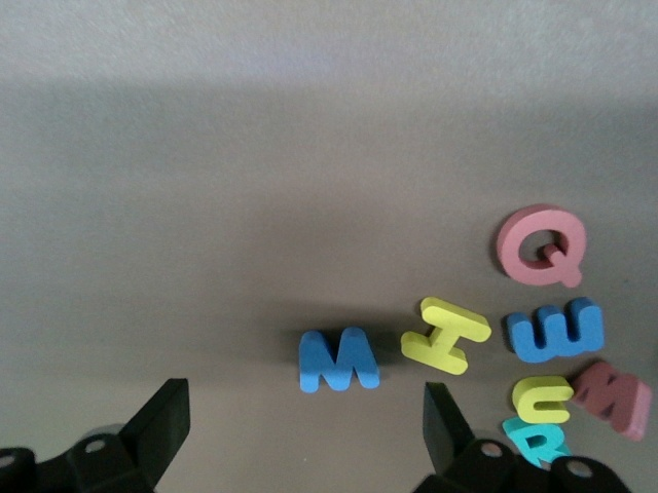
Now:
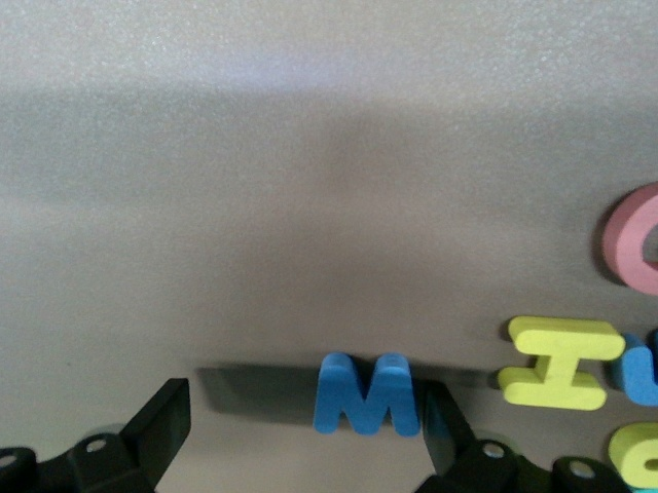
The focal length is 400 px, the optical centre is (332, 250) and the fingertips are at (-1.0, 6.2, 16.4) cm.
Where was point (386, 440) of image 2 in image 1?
[353, 392]
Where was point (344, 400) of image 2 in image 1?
[320, 364]
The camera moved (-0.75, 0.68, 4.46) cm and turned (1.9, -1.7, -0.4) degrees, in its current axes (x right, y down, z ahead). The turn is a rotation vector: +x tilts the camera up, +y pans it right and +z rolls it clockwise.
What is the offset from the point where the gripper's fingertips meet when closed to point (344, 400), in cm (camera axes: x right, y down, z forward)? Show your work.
Match in image 1: (320, 364)
Lens distortion: small
Corrected for the turn = (320, 364) rotated by (-1.9, 1.7, 0.4) degrees = (331, 378)
Shift in y = 378 - 400 = -22 px
Pixels from centre = 378 - 250 = 128 px
Depth = (focal length · move down - pixels from centre · move ahead) / shift = (400 · 0.68 - 128 · 4.46) / (-22) = (272 - 570.88) / (-22) = -298.88 / (-22) = 13.6 cm
Right of the camera = (x - centre x) · depth / focal length = (344 - 332) · 13.6 / 400 = 0.4 cm
Down from the camera = (y - centre y) · depth / focal length = (400 - 250) · 13.6 / 400 = 5.1 cm
Offset = (right, down, depth) - fingertips = (0.4, 5.1, 13.6) - (-1.0, 6.2, 16.4) = (1.4, -1.1, -2.8) cm
Is that point where the fingertips would close? maybe
